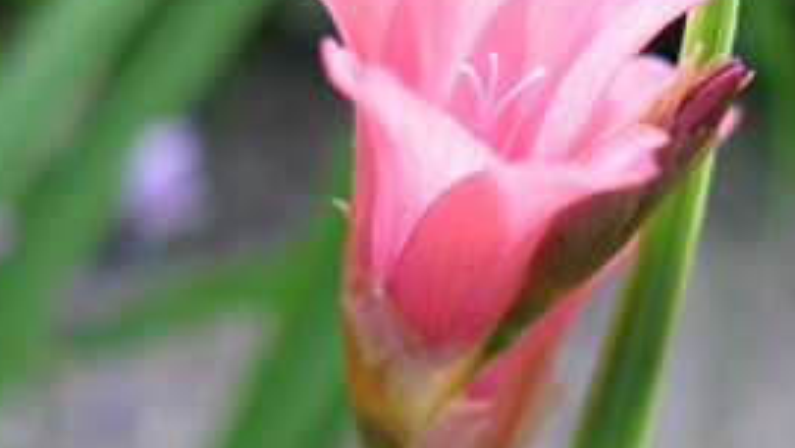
camera to the flower petal at (490, 243) distance pls
Use centimetres. Digits only.

21.8

How wide does the flower petal at (490, 243) measure (centimetres)? Digits only.

0.9

Let me know the depth of the green leaf at (184, 302). Use centimetres. Digits only.

40.2

